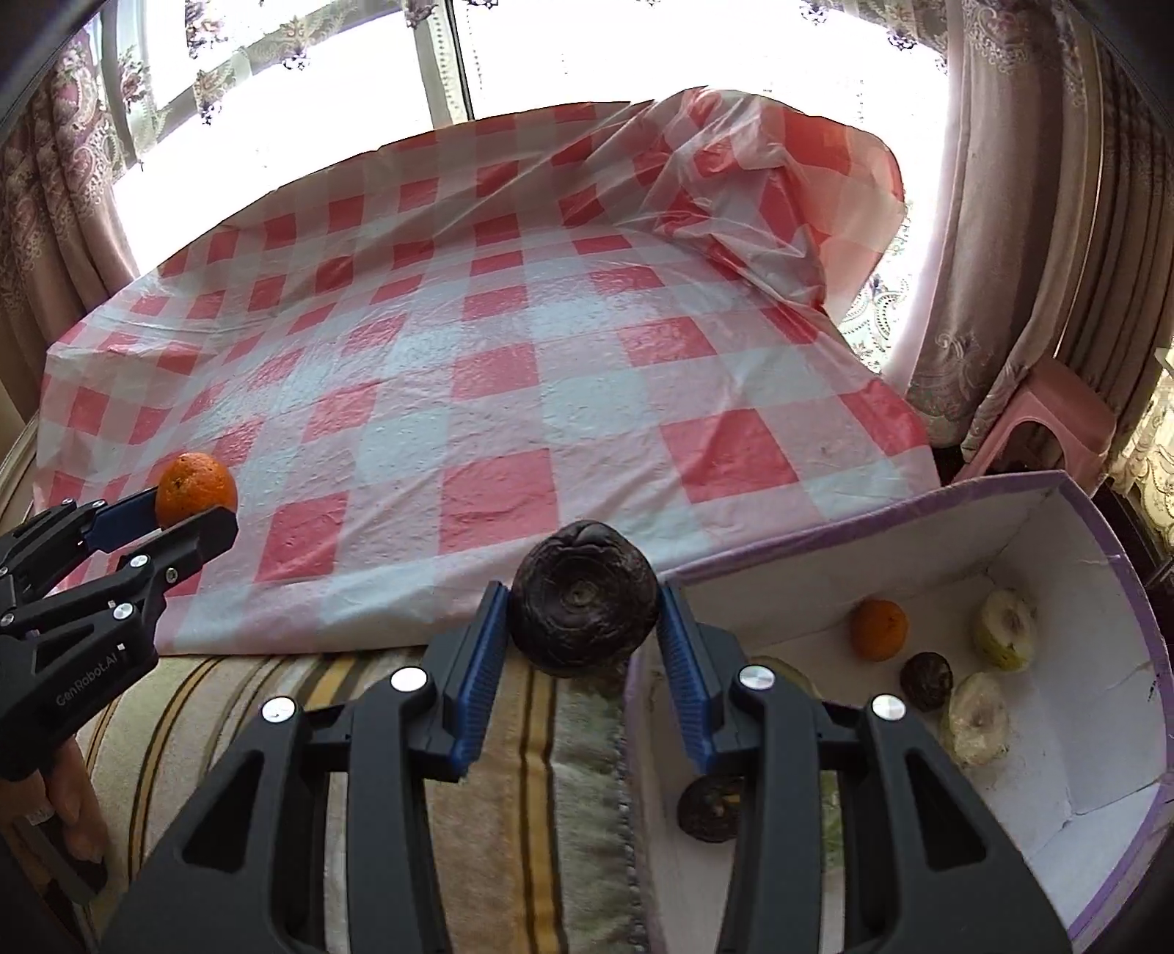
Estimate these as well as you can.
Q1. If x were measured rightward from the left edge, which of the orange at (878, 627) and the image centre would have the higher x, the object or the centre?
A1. The object.

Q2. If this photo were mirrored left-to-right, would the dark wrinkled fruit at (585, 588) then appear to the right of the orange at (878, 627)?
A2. Yes.

